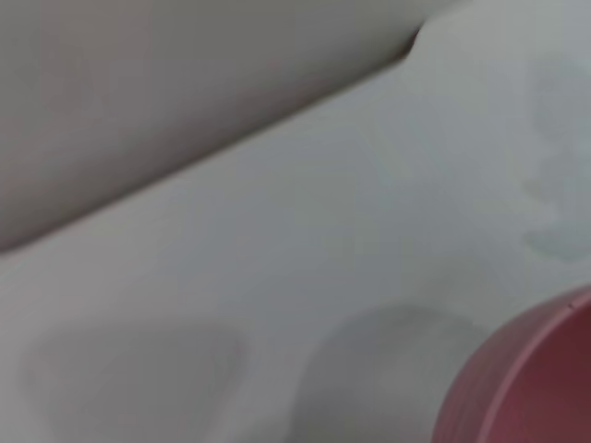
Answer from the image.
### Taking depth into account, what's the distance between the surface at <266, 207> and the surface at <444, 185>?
11.5 cm

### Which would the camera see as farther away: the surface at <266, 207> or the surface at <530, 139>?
the surface at <530, 139>

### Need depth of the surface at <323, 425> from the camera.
26.6 cm

